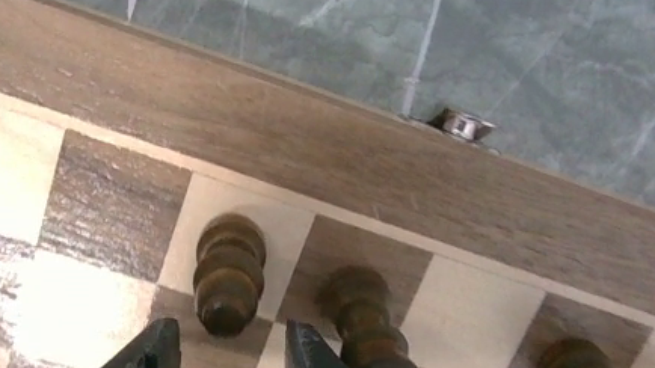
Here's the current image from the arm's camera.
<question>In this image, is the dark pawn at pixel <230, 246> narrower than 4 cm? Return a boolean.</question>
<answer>True</answer>
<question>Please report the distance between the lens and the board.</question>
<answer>About 15.4 cm from the camera.</answer>
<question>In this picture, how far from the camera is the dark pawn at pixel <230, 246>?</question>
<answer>Estimated at 15.0 cm.</answer>
